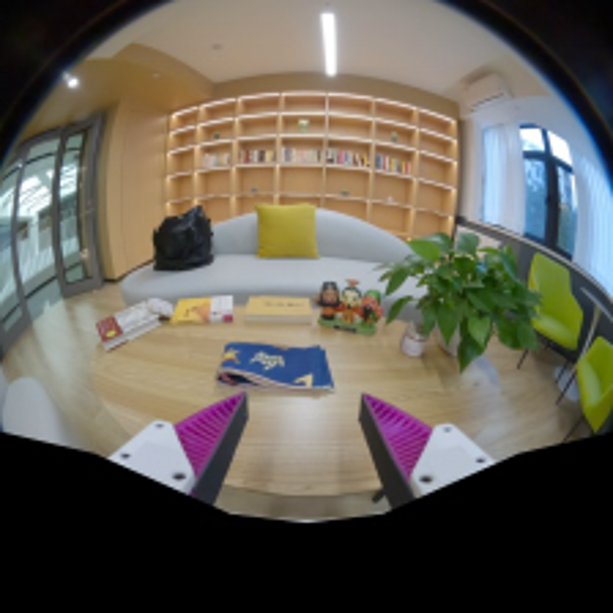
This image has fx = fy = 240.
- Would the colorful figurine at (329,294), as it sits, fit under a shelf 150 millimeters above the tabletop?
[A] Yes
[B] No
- A
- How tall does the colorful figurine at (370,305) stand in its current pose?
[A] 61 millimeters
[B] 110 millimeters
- B
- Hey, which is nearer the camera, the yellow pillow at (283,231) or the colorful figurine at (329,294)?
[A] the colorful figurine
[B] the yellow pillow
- A
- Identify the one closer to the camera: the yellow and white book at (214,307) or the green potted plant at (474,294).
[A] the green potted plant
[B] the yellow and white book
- A
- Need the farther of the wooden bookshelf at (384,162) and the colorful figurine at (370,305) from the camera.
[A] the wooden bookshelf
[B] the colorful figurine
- A
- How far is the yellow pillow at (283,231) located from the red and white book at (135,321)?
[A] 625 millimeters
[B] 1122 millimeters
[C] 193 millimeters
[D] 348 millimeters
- B
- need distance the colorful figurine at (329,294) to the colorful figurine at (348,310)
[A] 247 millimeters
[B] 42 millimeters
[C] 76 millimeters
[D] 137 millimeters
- C
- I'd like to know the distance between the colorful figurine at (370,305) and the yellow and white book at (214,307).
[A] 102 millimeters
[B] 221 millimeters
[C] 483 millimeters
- C
